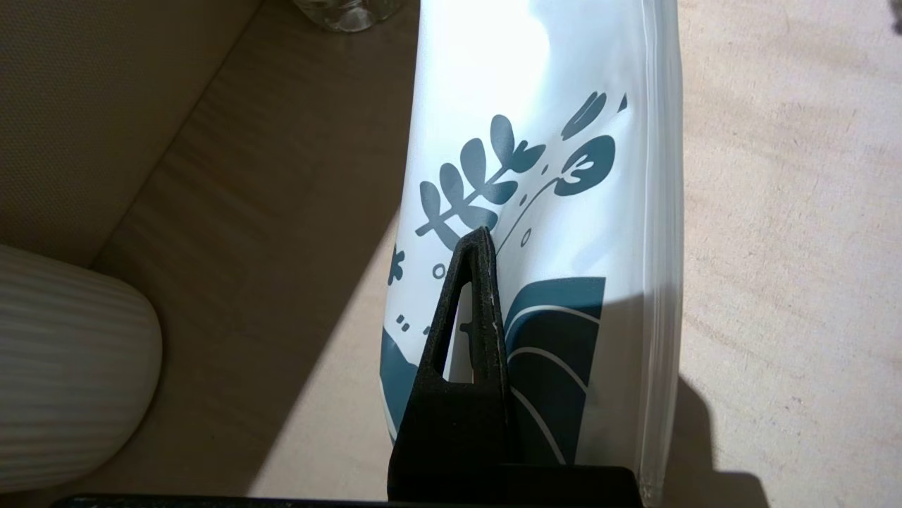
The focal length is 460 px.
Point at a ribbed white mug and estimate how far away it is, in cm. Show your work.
Pixel: (79, 327)
Opposite edges: (80, 268), (80, 475)
Size in the image = 475 - 268 = 207 px
Actual size ≈ 8.2 cm
Distance from the camera = focal length · actual size / size in the image = 460 · 8.2 / 207 = 18.2 cm
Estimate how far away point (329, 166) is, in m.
0.212
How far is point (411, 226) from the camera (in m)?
0.166
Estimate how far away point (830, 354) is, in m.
0.137
